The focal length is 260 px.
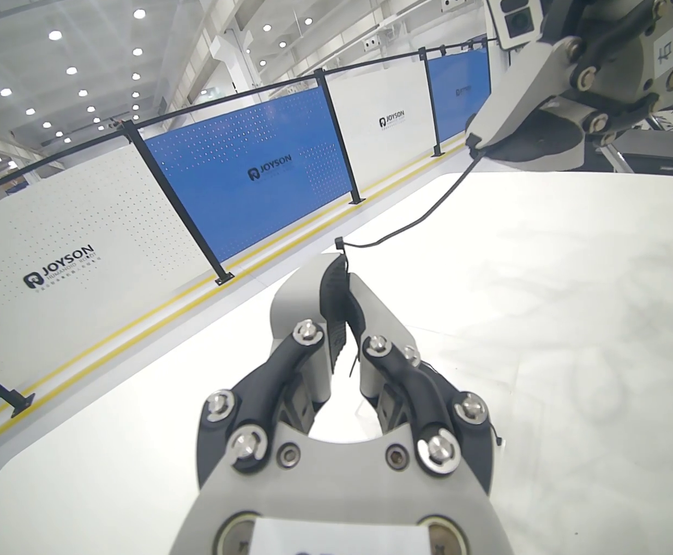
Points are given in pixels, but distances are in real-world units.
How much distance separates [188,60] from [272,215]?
419.3 cm

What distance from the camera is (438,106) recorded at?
2937mm

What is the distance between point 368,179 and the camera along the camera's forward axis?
2.717 metres

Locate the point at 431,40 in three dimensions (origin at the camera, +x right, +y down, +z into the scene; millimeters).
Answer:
(1622, -4086, 4171)

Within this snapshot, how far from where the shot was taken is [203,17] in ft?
11.724

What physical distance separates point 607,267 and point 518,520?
0.892 feet

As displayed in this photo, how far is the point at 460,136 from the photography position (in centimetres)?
329.3

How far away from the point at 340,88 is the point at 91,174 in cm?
199.3

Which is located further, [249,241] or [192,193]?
[249,241]

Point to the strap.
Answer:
(416, 222)

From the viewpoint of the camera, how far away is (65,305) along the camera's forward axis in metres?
1.599

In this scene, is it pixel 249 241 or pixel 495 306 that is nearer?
pixel 495 306

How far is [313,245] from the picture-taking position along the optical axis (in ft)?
6.981

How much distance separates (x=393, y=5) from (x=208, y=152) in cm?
478.1

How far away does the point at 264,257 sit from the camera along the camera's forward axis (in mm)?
2190

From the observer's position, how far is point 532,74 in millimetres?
116

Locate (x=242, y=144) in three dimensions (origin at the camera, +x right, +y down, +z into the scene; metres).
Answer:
(-0.708, -1.004, 1.926)

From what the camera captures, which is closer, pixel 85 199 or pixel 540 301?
pixel 540 301
